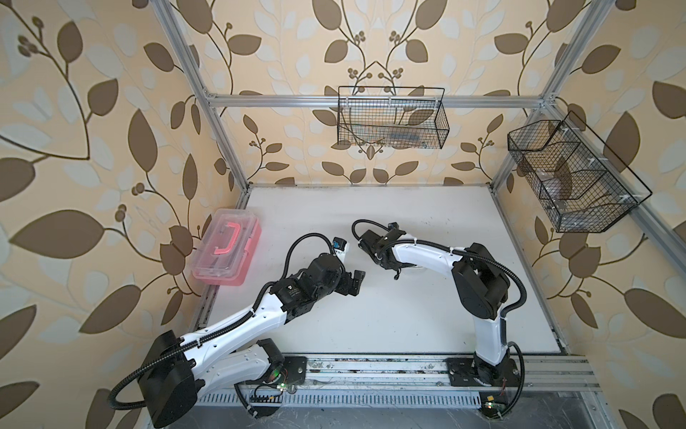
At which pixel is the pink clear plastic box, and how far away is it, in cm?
(226, 255), 88.3 cm
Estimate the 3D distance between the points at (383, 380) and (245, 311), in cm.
47.4
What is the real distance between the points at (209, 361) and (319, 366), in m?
0.411
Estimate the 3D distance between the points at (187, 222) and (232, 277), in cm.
23.3
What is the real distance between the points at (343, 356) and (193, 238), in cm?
62.9
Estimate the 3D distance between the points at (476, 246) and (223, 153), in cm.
101.7
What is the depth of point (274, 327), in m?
0.535
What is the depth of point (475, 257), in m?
0.551
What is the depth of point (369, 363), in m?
0.768
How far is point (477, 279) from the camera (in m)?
0.549
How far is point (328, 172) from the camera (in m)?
1.214
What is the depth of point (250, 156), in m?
1.139
